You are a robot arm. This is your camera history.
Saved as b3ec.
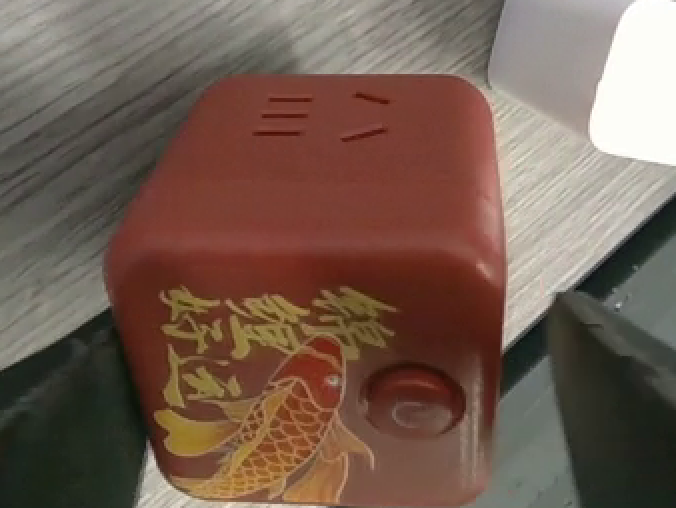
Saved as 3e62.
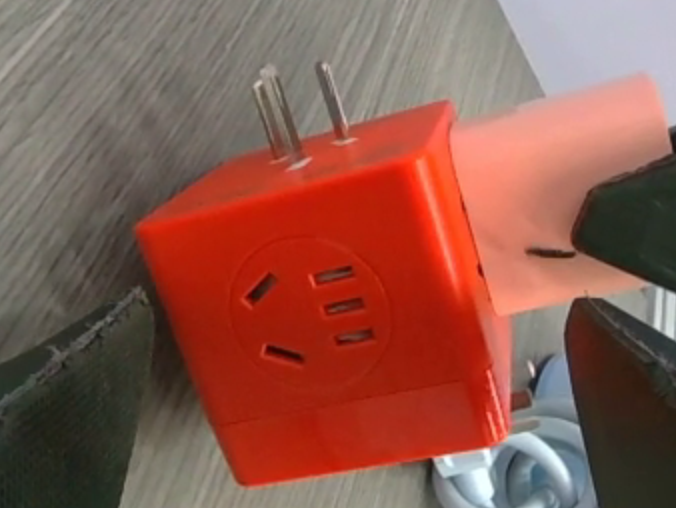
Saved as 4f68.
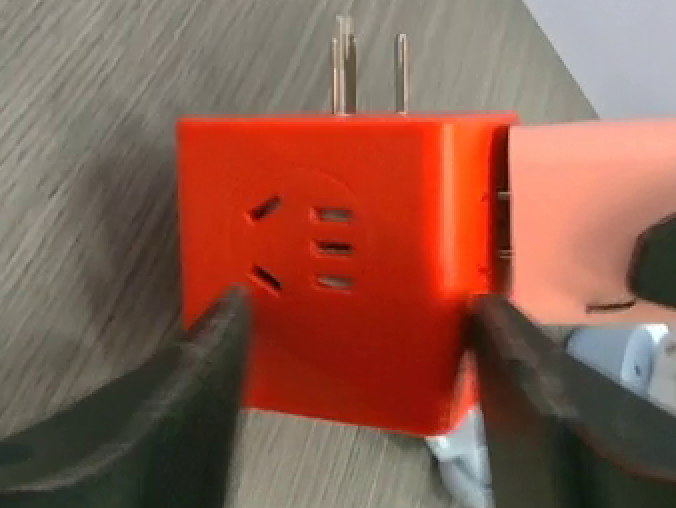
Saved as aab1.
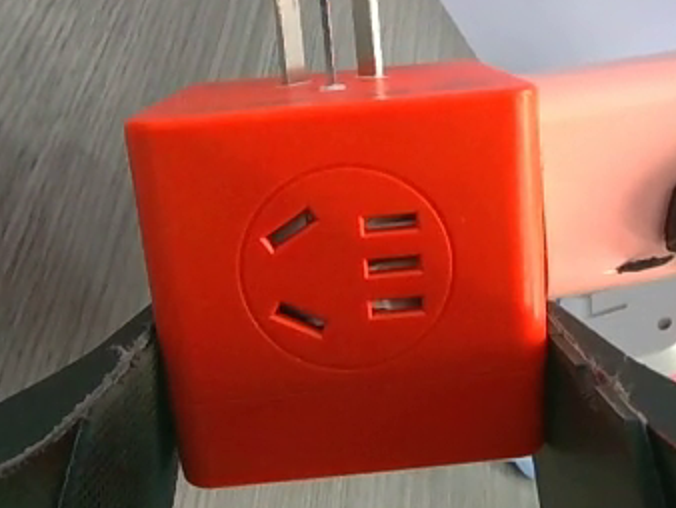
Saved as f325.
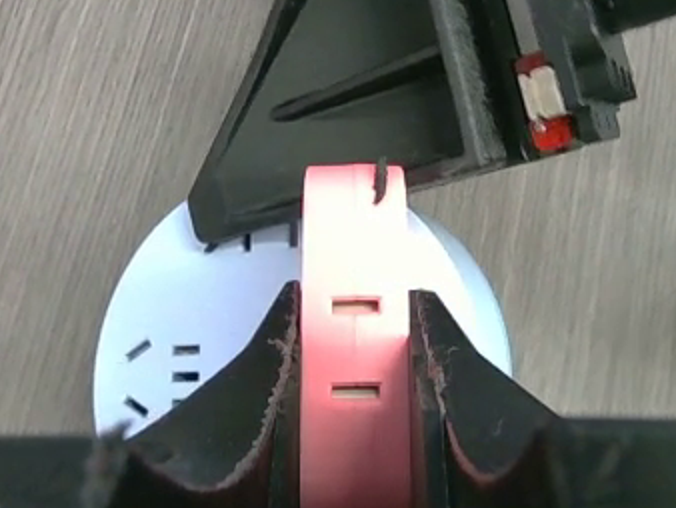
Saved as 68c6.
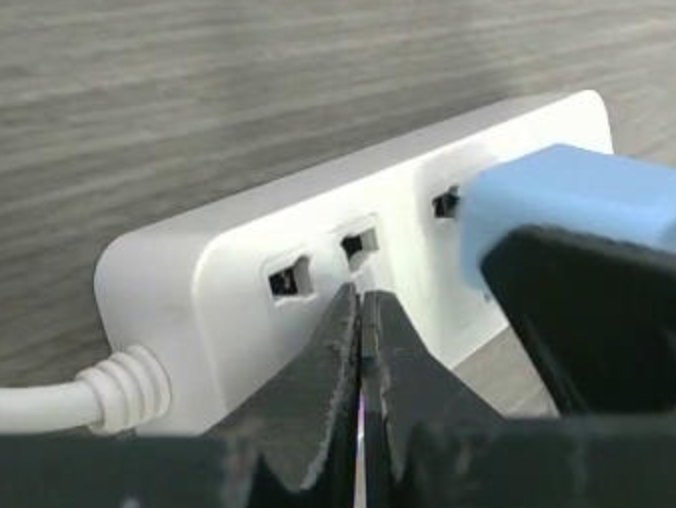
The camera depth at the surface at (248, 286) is 134 mm.
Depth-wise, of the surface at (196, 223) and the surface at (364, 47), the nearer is the surface at (196, 223).
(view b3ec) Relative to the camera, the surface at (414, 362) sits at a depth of 111 mm.
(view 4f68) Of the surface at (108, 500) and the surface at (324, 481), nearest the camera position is the surface at (108, 500).
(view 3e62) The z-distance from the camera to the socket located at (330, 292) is 142 mm.
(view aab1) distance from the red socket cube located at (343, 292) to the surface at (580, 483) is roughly 42 mm
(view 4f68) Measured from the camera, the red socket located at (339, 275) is 144 mm away.
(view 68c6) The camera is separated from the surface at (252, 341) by 135 mm.
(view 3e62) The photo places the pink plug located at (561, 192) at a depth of 149 mm.
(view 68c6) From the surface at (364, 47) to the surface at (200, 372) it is 104 mm.
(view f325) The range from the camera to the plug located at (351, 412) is 115 mm.
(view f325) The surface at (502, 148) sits 152 mm from the camera.
